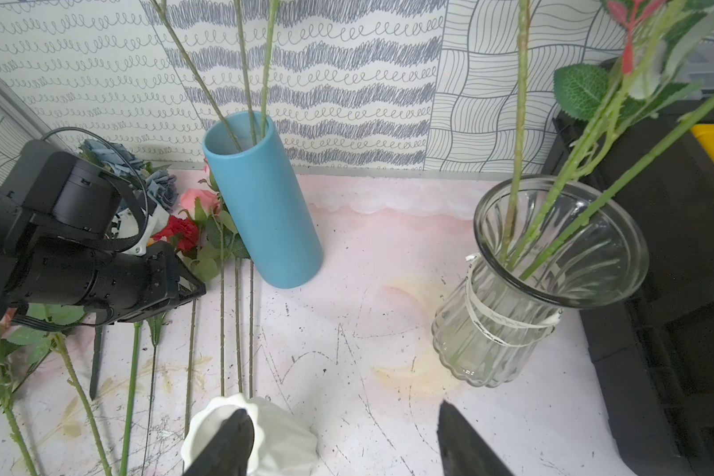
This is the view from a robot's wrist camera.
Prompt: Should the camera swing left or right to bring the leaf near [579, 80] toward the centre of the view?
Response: Right

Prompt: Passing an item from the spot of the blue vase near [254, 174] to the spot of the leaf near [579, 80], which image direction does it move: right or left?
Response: Right

